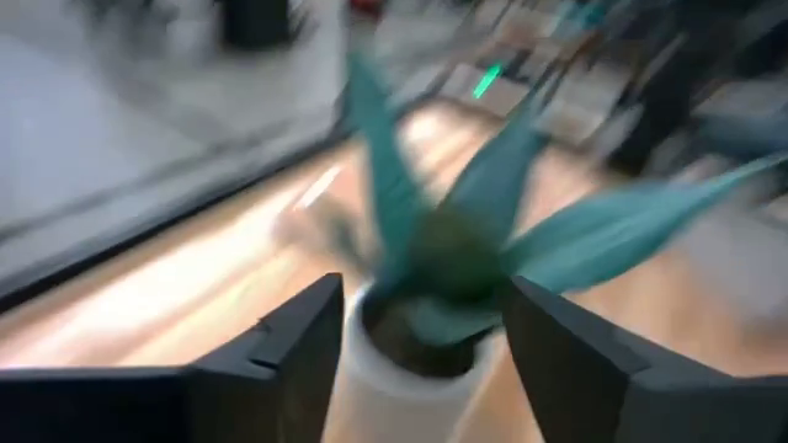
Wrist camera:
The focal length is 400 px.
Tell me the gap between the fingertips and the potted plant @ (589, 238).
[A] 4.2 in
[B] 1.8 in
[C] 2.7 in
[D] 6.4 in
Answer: A
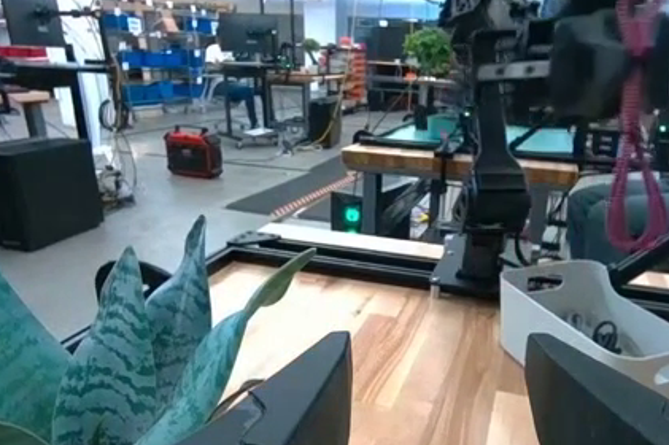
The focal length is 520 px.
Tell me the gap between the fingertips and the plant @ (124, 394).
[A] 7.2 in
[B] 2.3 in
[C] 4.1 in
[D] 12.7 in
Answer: A
